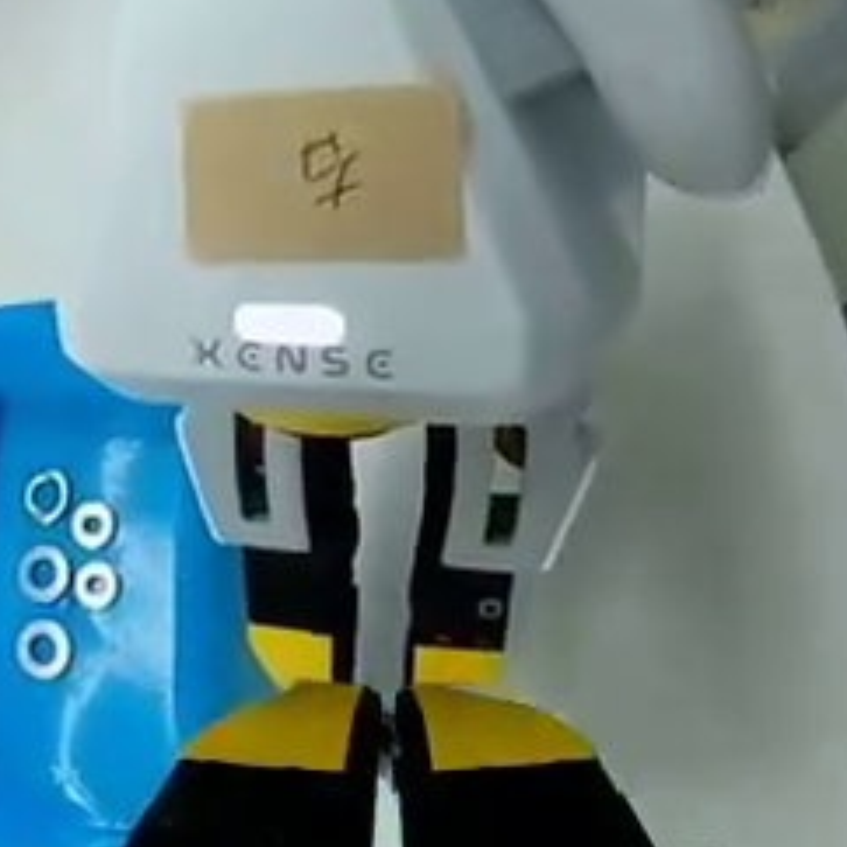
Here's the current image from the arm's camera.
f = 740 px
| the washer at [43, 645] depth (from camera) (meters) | 0.209 |
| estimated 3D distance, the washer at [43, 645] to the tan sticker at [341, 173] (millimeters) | 213 |
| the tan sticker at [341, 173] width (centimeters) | 1.5 |
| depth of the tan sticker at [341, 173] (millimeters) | 63 |
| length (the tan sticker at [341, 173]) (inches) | 1.0 |
